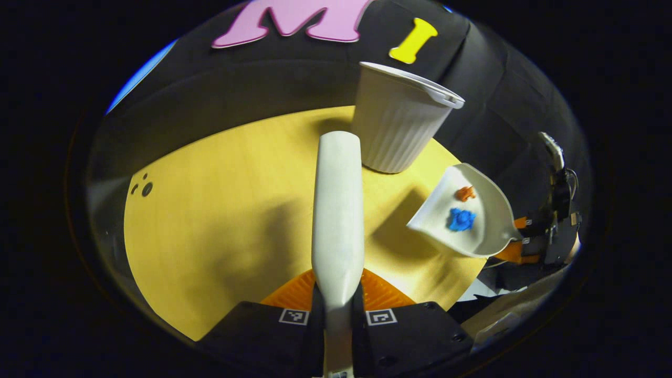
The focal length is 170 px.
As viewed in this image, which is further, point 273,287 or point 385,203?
point 385,203

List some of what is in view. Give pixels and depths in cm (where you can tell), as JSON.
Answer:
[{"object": "dustpan", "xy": [486, 223]}, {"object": "bin", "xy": [399, 121]}, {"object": "white broom", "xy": [337, 204], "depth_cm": 11.2}]

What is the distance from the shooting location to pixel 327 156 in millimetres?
130

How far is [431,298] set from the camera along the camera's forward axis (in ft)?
0.684

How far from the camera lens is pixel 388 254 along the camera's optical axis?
25.4 cm

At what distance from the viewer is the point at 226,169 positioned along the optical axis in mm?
306

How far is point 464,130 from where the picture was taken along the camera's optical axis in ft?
1.689

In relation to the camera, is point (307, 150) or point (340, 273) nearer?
point (340, 273)

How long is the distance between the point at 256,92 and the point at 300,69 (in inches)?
4.78

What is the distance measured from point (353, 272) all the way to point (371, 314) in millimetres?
35

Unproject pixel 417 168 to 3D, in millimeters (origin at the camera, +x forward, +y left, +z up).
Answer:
(390, -213, 71)

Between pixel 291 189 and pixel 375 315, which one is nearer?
pixel 375 315

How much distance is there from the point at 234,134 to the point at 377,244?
0.450 meters

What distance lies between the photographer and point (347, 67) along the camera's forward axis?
0.333 metres

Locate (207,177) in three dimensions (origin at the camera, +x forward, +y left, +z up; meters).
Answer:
(0.287, 0.277, 0.038)

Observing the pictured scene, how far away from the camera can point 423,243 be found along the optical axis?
0.272 m

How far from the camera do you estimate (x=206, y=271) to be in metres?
0.186

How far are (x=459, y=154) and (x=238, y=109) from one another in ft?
2.997
